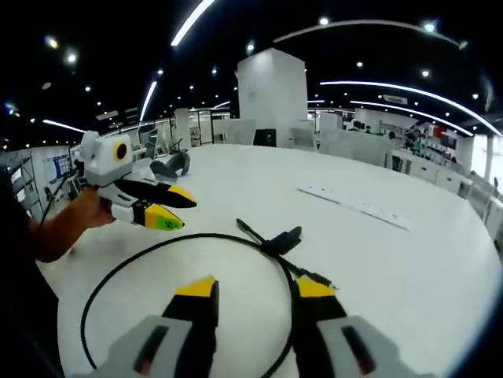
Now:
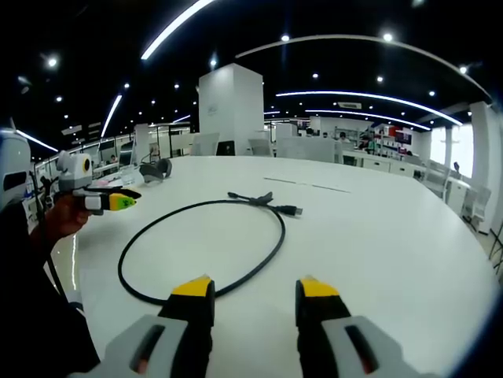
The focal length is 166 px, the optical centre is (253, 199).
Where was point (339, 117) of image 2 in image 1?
[385, 111]
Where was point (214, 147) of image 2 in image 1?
[252, 135]
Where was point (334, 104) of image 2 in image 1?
[379, 97]
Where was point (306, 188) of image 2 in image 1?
[353, 216]
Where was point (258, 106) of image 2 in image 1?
[302, 94]
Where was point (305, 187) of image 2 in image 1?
[352, 214]
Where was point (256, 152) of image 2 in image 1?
[298, 142]
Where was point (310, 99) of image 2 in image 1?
[355, 90]
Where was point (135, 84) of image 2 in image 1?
[169, 70]
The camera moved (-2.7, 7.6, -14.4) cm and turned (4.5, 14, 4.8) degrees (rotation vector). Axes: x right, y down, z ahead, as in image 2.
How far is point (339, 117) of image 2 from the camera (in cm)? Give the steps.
In image 1: (385, 111)
Lens distortion: too large to triangulate
Depth by eye ≈ 508.8 cm
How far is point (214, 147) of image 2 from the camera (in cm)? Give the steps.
In image 1: (252, 135)
Lens distortion: small
Without the rotation = (252, 135) rotated by (-4.5, -14, -4.8) degrees = (206, 150)
Parallax in x = 206 − 214 = -8 px, too small to triangulate
Depth by eye ≈ 158.3 cm
